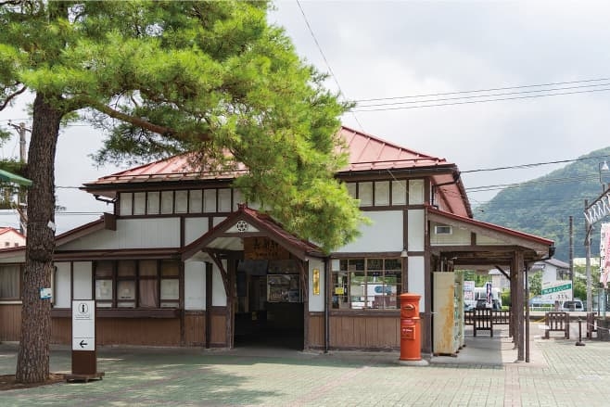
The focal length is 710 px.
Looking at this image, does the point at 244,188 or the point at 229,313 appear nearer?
the point at 244,188

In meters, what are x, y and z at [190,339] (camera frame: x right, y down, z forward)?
(-2.93, 3.49, 18.09)

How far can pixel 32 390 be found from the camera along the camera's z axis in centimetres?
1150

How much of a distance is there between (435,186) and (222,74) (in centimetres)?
851

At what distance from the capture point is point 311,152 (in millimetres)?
11539

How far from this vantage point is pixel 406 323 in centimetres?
1514

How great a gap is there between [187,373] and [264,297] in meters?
12.5

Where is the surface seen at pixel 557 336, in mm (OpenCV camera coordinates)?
(9242, 4850, 25844)

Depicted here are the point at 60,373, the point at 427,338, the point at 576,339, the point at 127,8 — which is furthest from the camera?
the point at 576,339

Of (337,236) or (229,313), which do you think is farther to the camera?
(229,313)

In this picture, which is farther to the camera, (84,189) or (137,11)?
(84,189)

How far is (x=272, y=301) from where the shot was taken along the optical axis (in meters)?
25.2

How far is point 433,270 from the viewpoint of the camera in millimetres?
17922

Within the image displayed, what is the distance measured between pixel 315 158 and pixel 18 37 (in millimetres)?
4986

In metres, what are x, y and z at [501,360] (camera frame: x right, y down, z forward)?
(4.56, 3.62, 16.34)

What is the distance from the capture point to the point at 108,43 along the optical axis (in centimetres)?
1029

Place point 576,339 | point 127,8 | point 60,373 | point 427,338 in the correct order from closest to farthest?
point 127,8 < point 60,373 < point 427,338 < point 576,339

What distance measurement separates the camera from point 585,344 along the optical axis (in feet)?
71.2

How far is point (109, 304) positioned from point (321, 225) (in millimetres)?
8693

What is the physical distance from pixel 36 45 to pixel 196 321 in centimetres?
900

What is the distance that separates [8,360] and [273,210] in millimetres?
8203

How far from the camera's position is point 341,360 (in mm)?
15875

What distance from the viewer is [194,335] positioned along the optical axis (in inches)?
711
